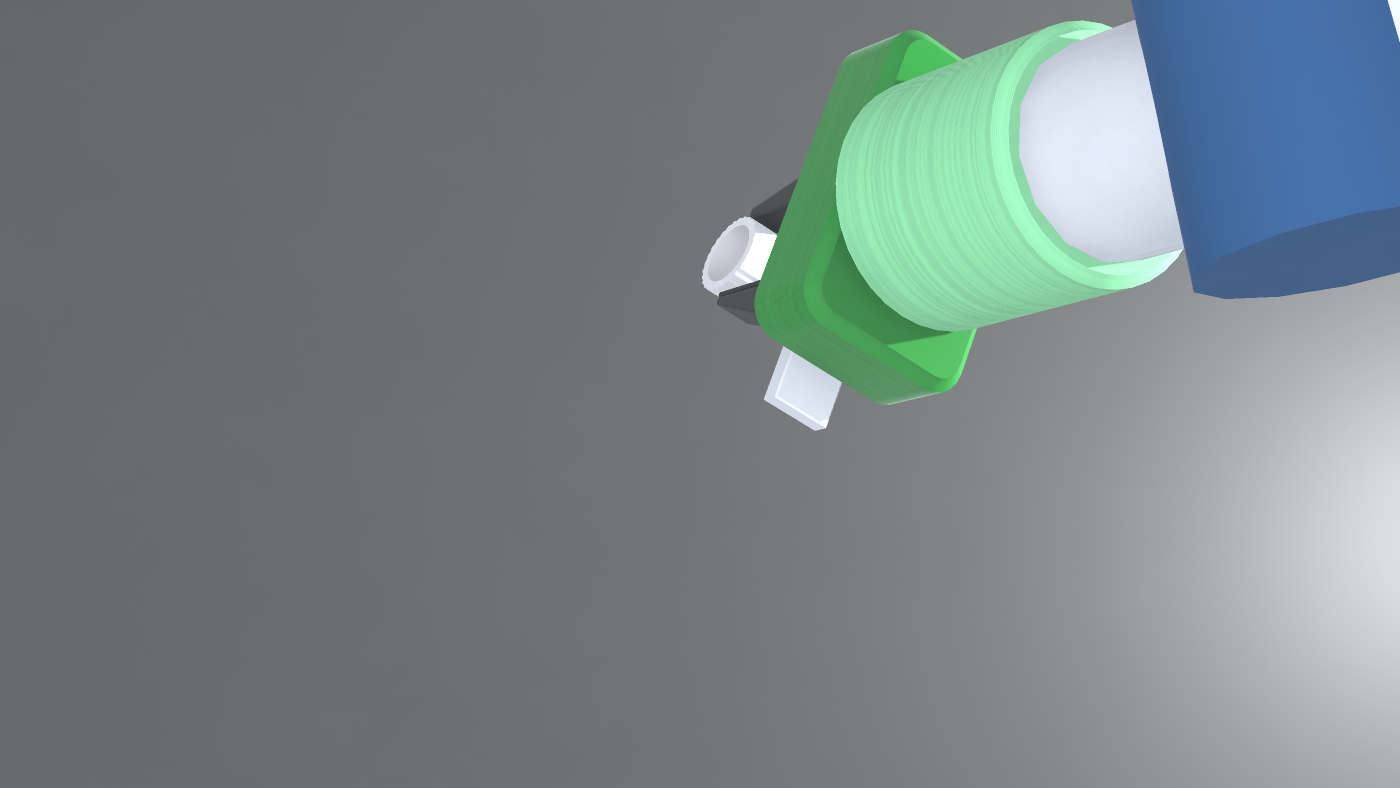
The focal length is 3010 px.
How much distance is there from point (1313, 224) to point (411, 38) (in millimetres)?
657

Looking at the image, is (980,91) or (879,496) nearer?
(980,91)

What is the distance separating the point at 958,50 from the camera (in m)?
1.231

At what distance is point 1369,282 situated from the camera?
121.4 cm

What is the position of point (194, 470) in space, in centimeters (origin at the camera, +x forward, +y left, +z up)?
(118.4, 19.9, -3.0)

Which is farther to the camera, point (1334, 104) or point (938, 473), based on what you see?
point (938, 473)

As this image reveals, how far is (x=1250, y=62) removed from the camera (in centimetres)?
63.6

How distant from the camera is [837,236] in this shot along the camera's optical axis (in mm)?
763

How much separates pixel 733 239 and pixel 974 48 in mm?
400

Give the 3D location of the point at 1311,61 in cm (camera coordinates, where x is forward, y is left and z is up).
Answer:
(63.0, -12.8, 7.0)

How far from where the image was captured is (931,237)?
2.407ft

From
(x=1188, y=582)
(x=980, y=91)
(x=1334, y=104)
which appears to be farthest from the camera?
(x=1188, y=582)

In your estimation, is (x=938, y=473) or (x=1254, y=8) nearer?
(x=1254, y=8)

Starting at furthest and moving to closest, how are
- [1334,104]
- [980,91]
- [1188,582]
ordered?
[1188,582] → [980,91] → [1334,104]

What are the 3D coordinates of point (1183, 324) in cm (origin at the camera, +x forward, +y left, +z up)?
(120.8, -19.4, 2.8)

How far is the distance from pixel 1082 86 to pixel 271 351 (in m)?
0.569

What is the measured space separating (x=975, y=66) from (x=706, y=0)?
1.683 ft

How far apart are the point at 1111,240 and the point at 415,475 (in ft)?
1.737

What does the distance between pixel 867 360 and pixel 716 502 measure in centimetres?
42.2

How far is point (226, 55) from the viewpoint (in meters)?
1.221

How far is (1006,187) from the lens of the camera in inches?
27.84

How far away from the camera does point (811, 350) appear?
77.7cm

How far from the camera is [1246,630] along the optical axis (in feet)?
3.879
